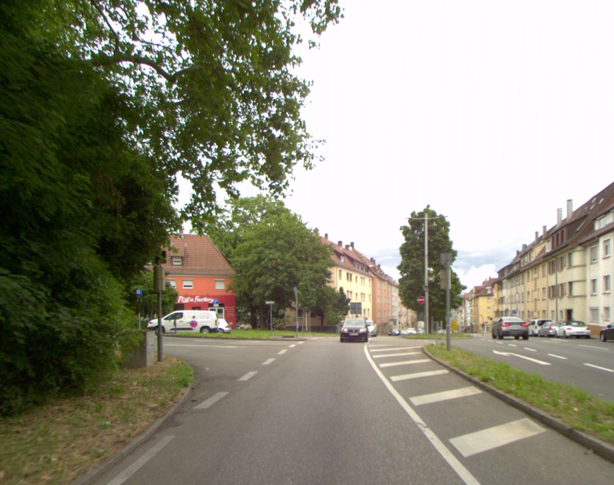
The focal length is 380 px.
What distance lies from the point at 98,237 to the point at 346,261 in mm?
56296

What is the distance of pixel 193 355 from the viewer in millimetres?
15933

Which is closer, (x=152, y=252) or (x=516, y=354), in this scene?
(x=152, y=252)

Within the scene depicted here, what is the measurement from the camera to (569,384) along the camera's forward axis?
835 centimetres

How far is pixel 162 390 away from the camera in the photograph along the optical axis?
7.74 m

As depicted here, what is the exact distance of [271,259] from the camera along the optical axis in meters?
41.2

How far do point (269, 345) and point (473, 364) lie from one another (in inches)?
448

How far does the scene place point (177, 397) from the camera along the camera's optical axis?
754 centimetres

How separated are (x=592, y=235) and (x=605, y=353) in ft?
86.7

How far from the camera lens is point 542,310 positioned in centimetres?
4770

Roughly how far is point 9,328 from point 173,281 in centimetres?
4103

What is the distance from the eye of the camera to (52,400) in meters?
6.10

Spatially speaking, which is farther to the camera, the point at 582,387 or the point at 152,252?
the point at 152,252

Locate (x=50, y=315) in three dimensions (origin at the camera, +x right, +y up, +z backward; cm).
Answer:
(-372, -111, -579)

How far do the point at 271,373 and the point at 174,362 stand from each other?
4376mm

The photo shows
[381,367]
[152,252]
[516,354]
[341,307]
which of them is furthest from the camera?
[341,307]

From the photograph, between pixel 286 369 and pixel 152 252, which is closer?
pixel 286 369

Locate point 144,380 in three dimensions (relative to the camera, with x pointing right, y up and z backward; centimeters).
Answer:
(-406, -345, -943)

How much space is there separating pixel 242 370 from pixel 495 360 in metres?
9.32

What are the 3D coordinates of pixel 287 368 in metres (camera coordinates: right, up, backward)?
(-0.59, -3.95, -11.55)

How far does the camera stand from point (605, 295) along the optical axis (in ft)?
100.0

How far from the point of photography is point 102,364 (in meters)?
6.67

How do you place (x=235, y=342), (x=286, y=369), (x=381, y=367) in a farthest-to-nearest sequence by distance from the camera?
(x=235, y=342) > (x=381, y=367) > (x=286, y=369)
